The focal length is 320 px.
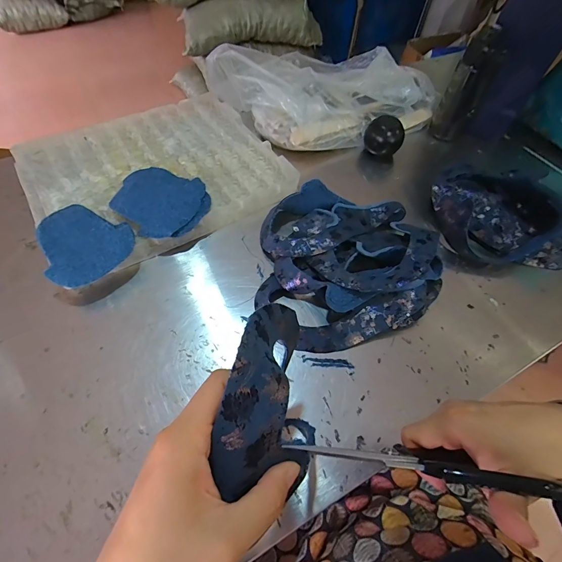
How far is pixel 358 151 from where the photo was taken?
73.6 centimetres

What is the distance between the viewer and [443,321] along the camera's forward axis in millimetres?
486

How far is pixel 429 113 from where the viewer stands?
0.79 meters

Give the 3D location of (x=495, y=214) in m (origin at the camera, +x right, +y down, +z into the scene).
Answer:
(0.381, -0.118, 0.564)

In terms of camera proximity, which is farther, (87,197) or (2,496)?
(87,197)

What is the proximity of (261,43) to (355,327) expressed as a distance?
8.554 feet

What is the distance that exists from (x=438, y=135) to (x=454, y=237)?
14.98 inches

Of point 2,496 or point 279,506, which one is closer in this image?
point 279,506

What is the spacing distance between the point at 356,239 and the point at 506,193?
355mm

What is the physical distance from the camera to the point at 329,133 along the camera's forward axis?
2.282 feet

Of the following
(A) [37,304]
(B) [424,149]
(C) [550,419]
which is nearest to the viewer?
(C) [550,419]

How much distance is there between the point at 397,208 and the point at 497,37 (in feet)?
1.33

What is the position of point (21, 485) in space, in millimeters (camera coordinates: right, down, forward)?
(-287, 226, 351)

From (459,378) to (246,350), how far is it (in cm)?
37.6

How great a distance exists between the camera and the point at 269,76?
2.240 feet

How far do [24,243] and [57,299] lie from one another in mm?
148

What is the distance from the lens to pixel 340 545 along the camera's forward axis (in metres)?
0.41

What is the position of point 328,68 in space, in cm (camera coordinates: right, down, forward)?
(13.2, -59.3, 88.4)

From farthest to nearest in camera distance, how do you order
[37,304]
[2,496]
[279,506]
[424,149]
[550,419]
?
[424,149]
[37,304]
[2,496]
[550,419]
[279,506]

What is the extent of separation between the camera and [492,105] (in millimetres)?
766

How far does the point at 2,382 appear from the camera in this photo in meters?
0.41

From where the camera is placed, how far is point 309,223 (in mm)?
536
